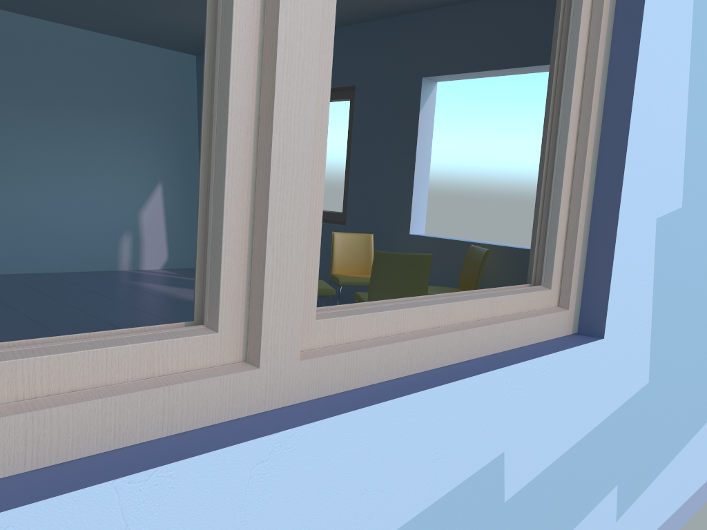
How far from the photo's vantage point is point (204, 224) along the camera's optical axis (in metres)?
0.81

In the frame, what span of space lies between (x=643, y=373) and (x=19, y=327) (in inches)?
147

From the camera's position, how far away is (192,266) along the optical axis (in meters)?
7.25

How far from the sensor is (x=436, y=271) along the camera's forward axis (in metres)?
4.89

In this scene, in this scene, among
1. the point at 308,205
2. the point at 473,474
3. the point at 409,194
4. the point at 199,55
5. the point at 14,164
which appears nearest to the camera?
the point at 308,205

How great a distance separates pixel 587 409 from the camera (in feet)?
4.78

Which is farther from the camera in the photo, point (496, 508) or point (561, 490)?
point (561, 490)

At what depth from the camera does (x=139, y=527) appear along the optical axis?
0.64 metres

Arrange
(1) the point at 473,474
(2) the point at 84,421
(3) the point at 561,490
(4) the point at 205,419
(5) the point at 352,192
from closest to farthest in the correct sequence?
1. (2) the point at 84,421
2. (4) the point at 205,419
3. (1) the point at 473,474
4. (3) the point at 561,490
5. (5) the point at 352,192

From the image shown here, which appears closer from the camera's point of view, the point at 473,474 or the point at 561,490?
the point at 473,474

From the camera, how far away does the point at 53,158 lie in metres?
6.13

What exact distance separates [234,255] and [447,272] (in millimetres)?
4120

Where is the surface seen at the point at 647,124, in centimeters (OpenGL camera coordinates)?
(71, 34, -149)

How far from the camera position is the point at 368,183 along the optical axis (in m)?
5.38

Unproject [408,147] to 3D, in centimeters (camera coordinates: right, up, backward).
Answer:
(45, 97, -505)

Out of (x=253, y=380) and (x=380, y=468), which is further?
(x=380, y=468)

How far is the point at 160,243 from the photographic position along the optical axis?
6952mm

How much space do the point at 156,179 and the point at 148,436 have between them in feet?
21.7

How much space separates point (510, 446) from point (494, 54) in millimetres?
3830

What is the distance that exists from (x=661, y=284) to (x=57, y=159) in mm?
5981

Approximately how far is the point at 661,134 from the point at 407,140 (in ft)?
11.7

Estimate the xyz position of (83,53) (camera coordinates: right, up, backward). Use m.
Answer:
(-2.80, 2.19, -6.34)

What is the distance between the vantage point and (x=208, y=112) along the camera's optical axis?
790 millimetres
